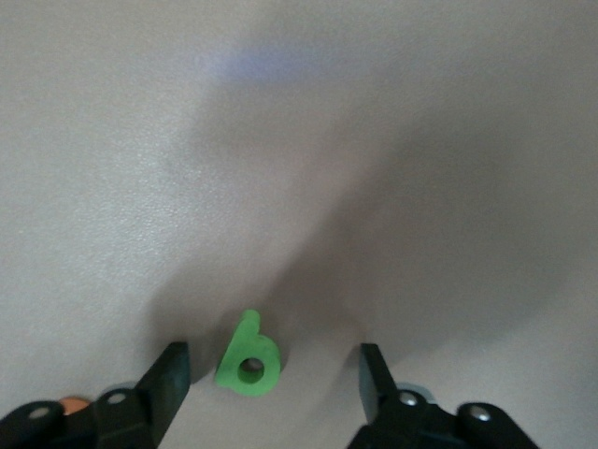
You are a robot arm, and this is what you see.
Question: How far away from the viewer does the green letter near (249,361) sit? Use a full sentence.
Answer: From where the picture was taken, the green letter near (249,361) is about 15.1 centimeters away.

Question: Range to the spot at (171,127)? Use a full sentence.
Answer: Looking through the camera, the spot at (171,127) is about 13.4 centimeters away.

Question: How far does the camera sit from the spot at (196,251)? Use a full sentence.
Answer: The spot at (196,251) is at a depth of 14.3 centimeters.

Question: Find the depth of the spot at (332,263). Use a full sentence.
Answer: Seen from the camera, the spot at (332,263) lies at a depth of 14.6 centimeters.

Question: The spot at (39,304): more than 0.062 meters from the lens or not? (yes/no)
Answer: yes

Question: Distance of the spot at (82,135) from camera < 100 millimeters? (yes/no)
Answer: no

